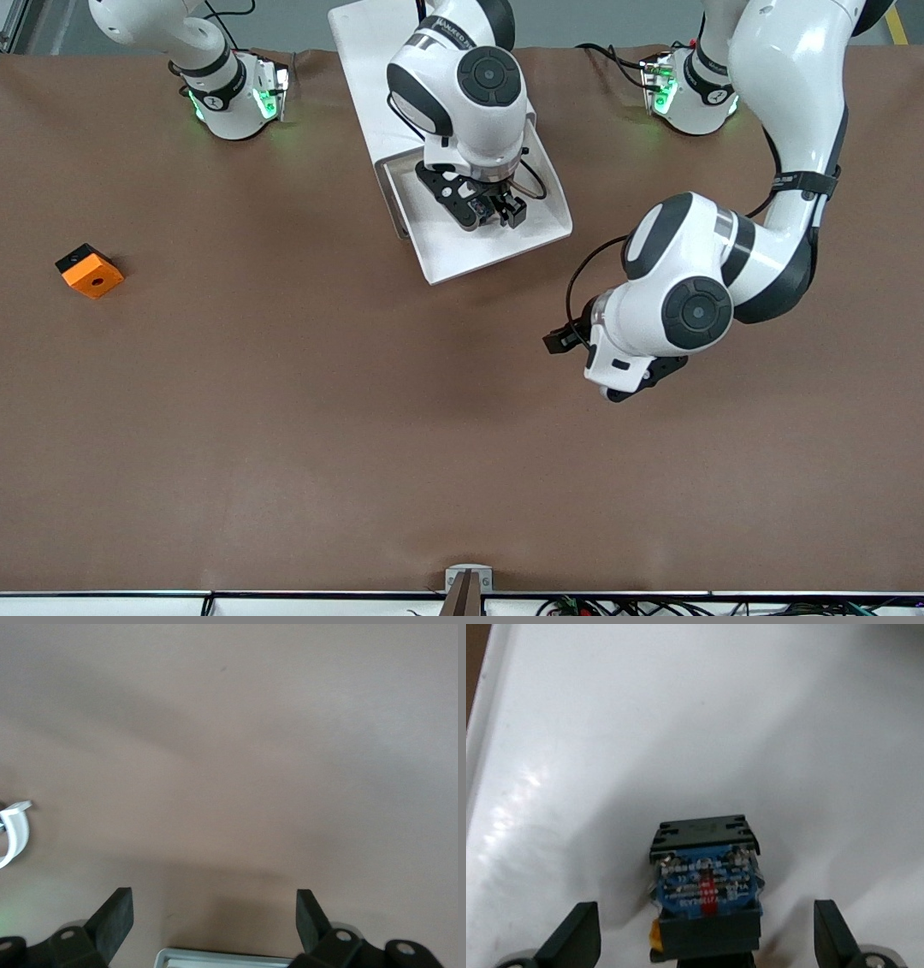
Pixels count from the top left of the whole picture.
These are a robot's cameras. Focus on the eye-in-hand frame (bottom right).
How far am I from the button at (706, 903), measured at the fingertips? Roughly is fine. Tell me briefly.
1 in away.
